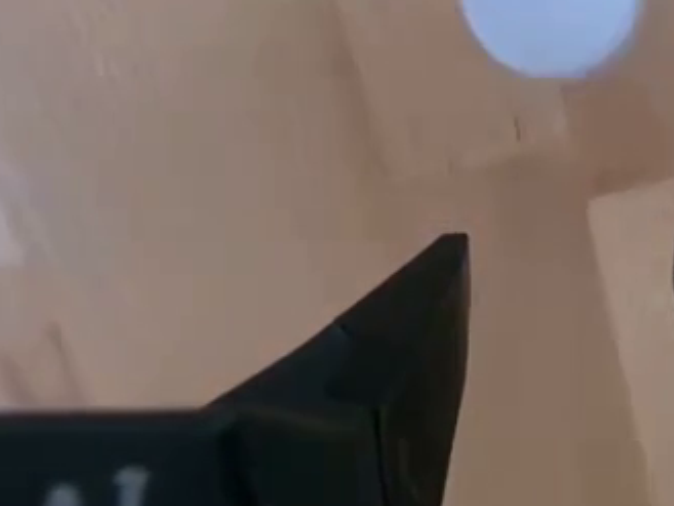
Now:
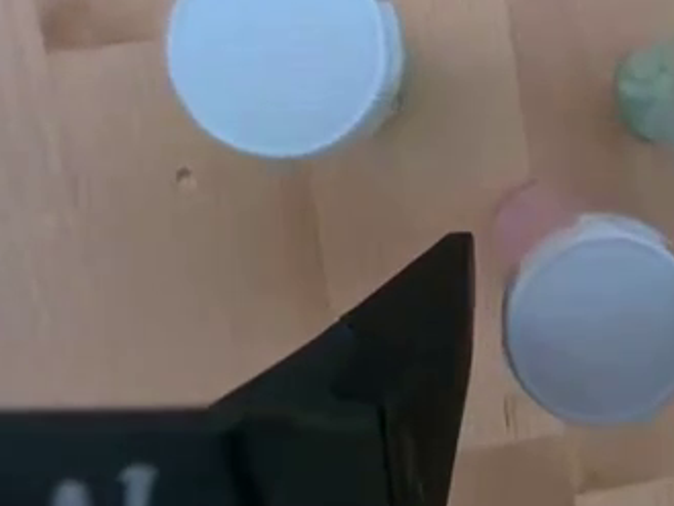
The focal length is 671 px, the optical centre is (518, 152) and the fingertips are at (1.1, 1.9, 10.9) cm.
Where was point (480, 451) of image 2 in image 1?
[494, 166]
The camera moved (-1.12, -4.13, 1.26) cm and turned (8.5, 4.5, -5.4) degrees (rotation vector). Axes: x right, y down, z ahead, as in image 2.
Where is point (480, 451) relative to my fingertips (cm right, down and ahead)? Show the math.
Same point in image 1: (494, 166)
Lens distortion: small
Corrected for the turn = (494, 166) rotated by (-8.5, -4.5, 5.4) degrees = (434, 262)
Disparity in y = 262 - 451 = -189 px
Pixels from centre = 262 - 152 = 110 px
Depth = (focal length · move down - pixels from centre · move ahead) / disparity = (671 · (-4.13) - 110 · 1.26) / (-189) = (-2771.23 - 138.6) / (-189) = -2909.83 / (-189) = 15.4 cm
Right of the camera = (x - centre x) · depth / focal length = (480 - 518) · 15.4 / 671 = -0.9 cm
Down from the camera = (y - centre y) · depth / focal length = (451 - 152) · 15.4 / 671 = 6.9 cm
From the fingertips = (right, down, depth) - fingertips = (-0.9, 6.9, 15.4) - (1.1, 1.9, 10.9) = (-2.0, 5.0, 4.5) cm
Between the fingers? no
